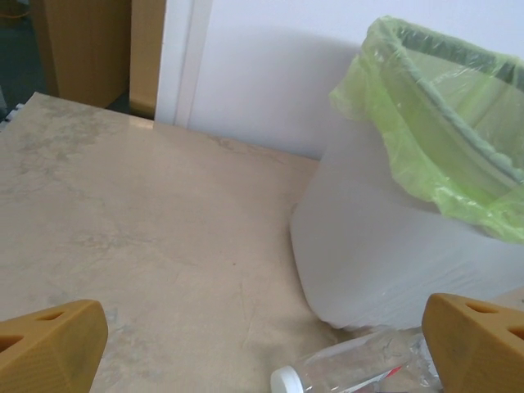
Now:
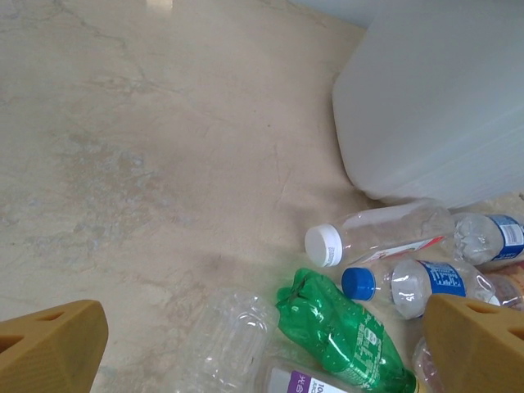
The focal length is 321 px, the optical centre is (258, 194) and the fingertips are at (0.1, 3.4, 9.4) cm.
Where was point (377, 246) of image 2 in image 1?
[337, 386]
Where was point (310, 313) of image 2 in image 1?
out of view
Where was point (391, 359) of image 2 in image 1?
out of view
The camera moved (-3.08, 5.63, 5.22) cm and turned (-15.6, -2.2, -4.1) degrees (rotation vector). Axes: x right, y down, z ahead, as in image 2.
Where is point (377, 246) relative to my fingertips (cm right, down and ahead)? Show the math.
In image 1: (337, 386)
Lens distortion: small
Corrected for the turn = (337, 386) rotated by (15.6, 2.2, 4.1) degrees = (331, 288)
Parallax in x = 331 - 377 = -46 px
Pixels from centre = 331 - 258 = 73 px
Depth = (focal length × move right - pixels from centre × move ahead) / parallax = (321 × (-3.08) - 73 × 5.22) / (-46) = (-988.68 - 381.06) / (-46) = -1369.74 / (-46) = 29.8 cm
Right of the camera = (x - centre x) × depth / focal length = (377 - 258) × 29.8 / 321 = 11.0 cm
Down from the camera = (y - centre y) × depth / focal length = (246 - 194) × 29.8 / 321 = 4.8 cm
From the fingertips = (right, down, depth) - fingertips = (11.0, 4.8, 29.8) - (0.1, 3.4, 9.4) = (10.9, 1.4, 20.4) cm
Between the fingers? no
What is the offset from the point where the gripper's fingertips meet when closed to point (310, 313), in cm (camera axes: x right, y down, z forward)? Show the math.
In image 1: out of view, so can't triangulate
Depth ≈ 26.3 cm
Right of the camera = (x - centre x) × depth / focal length = (310 - 258) × 26.3 / 321 = 4.3 cm
Down from the camera = (y - centre y) × depth / focal length = (313 - 194) × 26.3 / 321 = 9.7 cm
From the fingertips = (right, down, depth) - fingertips = (4.3, 9.7, 26.3) - (0.1, 3.4, 9.4) = (4.2, 6.3, 16.9) cm
Between the fingers? no
